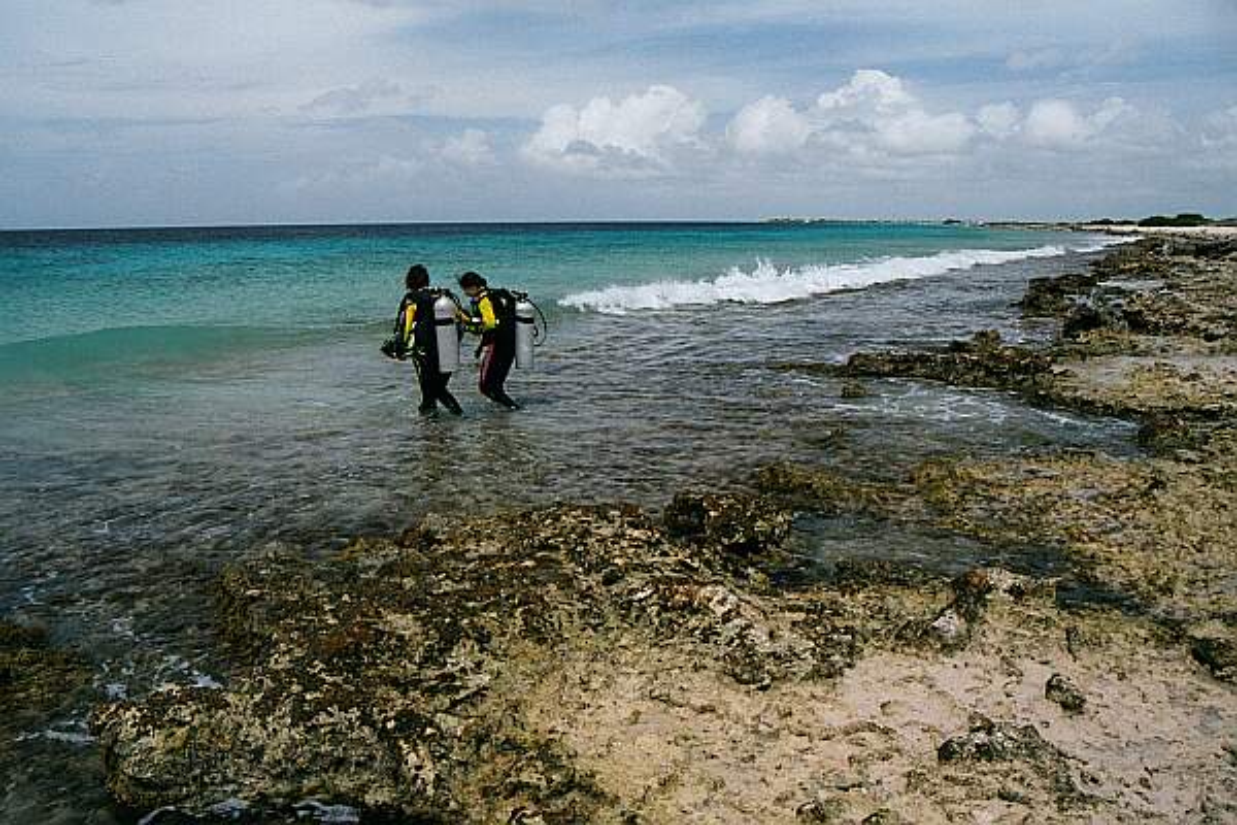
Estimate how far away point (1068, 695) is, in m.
4.961
